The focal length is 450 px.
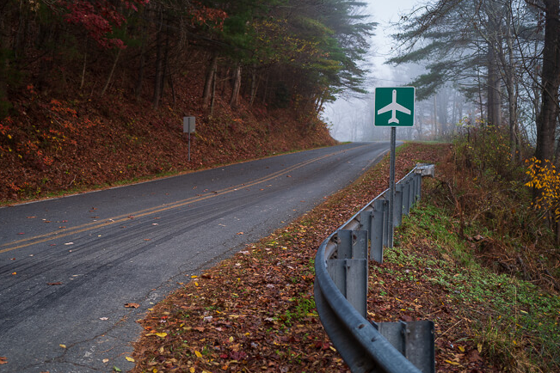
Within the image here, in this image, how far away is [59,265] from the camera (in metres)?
6.56

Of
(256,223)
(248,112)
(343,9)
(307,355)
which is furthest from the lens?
(343,9)

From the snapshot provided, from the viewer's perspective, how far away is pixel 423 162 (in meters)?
20.4

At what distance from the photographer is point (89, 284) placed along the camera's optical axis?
5.87m

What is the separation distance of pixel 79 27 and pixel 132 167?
21.0ft

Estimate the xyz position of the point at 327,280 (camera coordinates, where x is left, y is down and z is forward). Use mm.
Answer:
(-334, 666, 3162)

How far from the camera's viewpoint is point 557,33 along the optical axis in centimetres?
1216

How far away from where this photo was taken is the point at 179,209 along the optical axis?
37.1ft

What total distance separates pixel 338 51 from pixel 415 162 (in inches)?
673

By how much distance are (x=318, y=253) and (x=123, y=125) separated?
58.2 ft

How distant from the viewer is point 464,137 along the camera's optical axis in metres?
21.6

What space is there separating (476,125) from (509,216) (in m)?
13.6

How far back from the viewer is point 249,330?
4.75 metres

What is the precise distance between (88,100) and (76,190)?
6.62 metres

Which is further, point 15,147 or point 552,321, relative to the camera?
point 15,147

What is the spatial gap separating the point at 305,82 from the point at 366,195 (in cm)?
2885

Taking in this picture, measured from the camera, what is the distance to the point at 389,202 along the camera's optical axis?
795cm

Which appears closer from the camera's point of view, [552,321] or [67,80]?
[552,321]

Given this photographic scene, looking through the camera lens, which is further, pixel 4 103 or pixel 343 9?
pixel 343 9

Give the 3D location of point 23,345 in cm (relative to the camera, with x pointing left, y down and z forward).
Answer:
(238, 147, 415)

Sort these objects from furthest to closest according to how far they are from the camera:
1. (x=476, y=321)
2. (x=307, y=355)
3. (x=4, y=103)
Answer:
1. (x=4, y=103)
2. (x=476, y=321)
3. (x=307, y=355)

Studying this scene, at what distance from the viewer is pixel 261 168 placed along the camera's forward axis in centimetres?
2098

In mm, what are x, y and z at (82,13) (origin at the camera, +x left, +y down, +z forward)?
(6027, -5280, 13627)
